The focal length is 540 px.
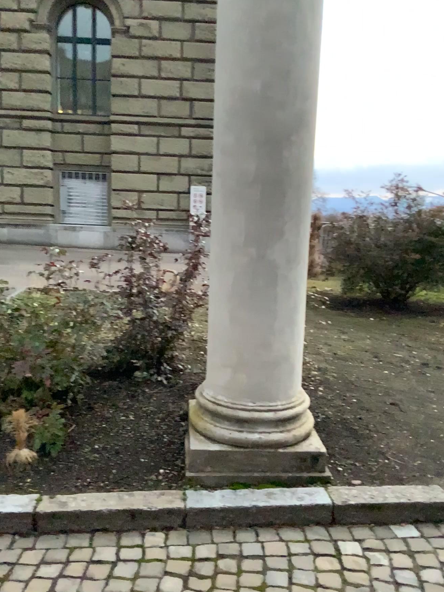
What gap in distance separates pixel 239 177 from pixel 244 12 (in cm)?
76

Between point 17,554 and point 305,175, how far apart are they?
2196 mm

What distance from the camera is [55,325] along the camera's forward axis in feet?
10.00

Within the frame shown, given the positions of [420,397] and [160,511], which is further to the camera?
[420,397]

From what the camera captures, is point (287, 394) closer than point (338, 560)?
No

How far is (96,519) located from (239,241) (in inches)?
58.4

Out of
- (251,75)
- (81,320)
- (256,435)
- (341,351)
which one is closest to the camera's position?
(251,75)

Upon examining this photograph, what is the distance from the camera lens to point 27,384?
11.1ft

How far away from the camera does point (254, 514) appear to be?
2.58 m

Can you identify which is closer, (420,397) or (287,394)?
(287,394)

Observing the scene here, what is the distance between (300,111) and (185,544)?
2091 mm

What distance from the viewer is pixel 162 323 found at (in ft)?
13.1

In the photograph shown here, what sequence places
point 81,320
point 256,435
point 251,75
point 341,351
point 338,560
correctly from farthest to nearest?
1. point 341,351
2. point 81,320
3. point 256,435
4. point 251,75
5. point 338,560

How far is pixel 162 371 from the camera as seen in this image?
3.96 metres

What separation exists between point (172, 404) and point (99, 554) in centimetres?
133

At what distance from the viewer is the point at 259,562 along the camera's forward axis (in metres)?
2.30

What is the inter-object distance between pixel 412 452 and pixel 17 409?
7.54 feet

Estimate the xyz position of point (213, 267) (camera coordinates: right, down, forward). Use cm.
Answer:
(-4, -15, 277)

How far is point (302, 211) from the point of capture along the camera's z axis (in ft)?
9.05

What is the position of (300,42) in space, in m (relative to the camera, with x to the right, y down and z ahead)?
(0.38, -1.21, 2.59)

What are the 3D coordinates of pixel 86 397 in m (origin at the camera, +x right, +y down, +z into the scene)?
(-0.91, 0.68, 3.59)

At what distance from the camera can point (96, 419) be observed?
3.32 m

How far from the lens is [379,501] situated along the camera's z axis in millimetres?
2675
